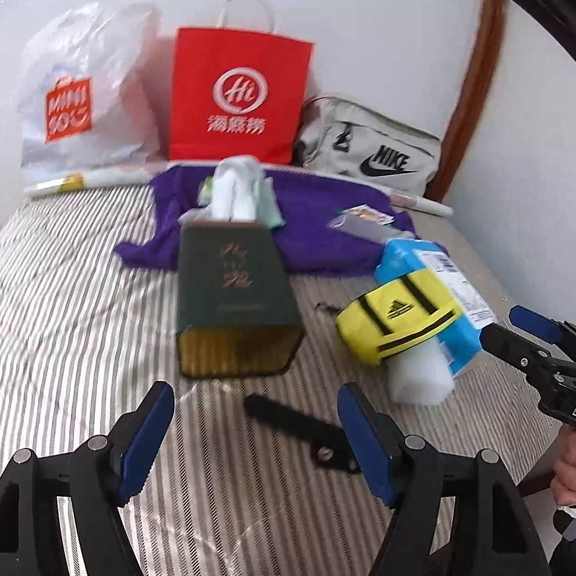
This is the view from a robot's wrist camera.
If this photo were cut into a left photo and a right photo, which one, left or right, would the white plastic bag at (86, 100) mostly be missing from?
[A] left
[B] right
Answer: B
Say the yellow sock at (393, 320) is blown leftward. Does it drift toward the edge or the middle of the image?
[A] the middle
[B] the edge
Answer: A
